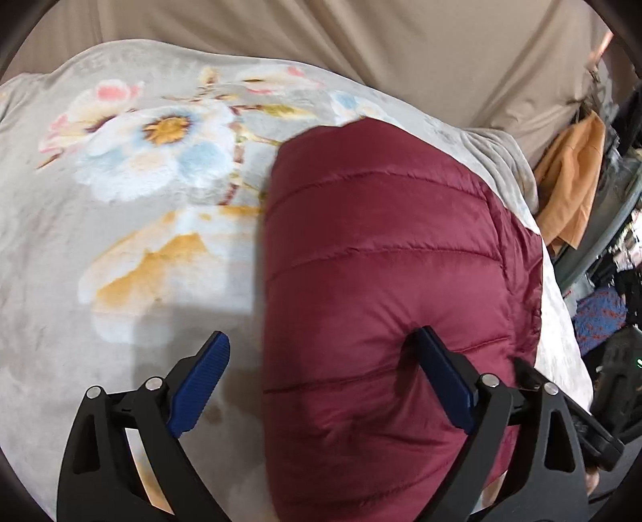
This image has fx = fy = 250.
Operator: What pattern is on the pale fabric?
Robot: It has a print of large flowers in white, pink, blue and yellow tones.
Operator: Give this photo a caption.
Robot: A gripper reaches toward a folded maroon puffer garment on a floral sheet.
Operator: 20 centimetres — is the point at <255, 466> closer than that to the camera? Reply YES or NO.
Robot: YES
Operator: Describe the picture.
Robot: A black gripper with dark blue pads is over a folded maroon quilted item lying on a pale floral fabric, with beige cloth behind it and assorted clothes at the right.
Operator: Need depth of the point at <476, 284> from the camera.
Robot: 12.8 centimetres
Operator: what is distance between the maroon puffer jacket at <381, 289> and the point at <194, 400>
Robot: 9.5 centimetres
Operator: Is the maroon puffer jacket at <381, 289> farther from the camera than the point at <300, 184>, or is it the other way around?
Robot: the point at <300, 184>
